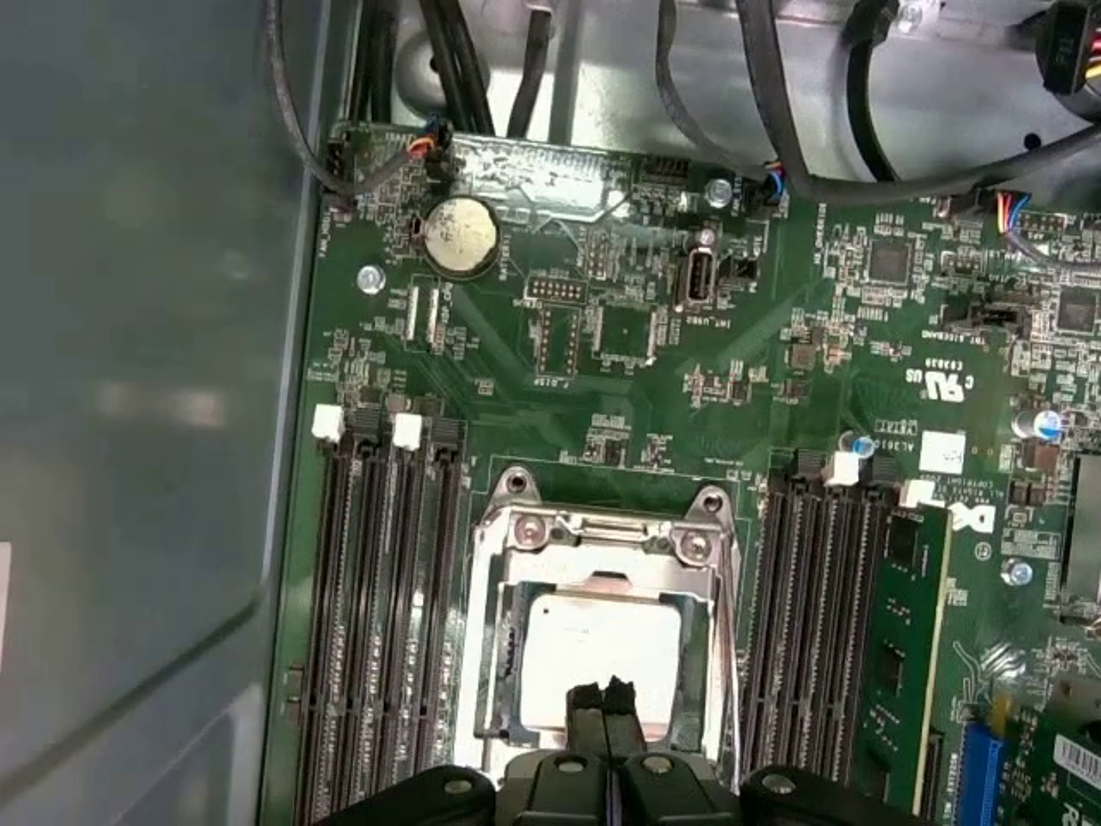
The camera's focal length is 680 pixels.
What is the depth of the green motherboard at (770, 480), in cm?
19.7
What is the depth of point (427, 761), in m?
0.192
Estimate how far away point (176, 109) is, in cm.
11.9
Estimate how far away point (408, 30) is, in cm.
20.4
